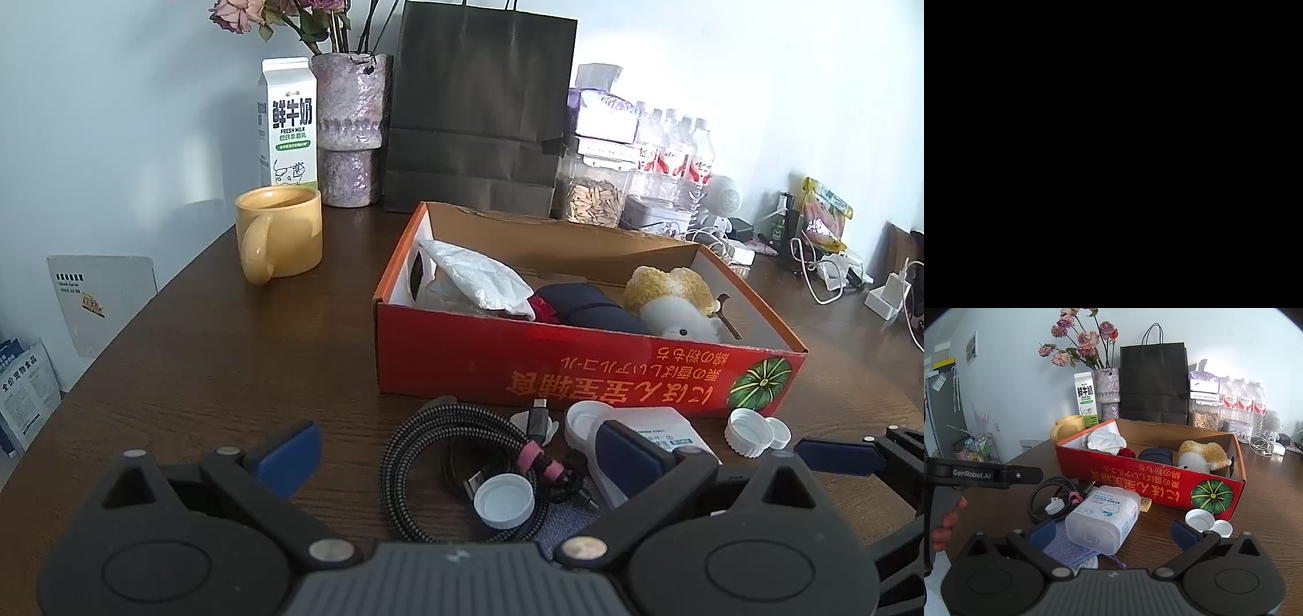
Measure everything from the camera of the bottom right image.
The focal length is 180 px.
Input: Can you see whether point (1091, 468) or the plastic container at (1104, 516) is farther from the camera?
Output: point (1091, 468)
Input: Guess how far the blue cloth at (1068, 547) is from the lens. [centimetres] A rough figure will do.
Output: 19 cm
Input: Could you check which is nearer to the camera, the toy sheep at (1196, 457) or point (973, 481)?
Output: point (973, 481)
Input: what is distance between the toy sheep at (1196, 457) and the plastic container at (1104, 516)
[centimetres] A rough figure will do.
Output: 20 cm
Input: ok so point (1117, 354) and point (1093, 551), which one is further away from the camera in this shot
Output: point (1117, 354)
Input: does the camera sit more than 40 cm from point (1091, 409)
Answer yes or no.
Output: yes
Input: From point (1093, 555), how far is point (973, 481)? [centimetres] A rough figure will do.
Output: 14 cm
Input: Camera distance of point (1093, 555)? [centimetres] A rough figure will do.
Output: 18 cm
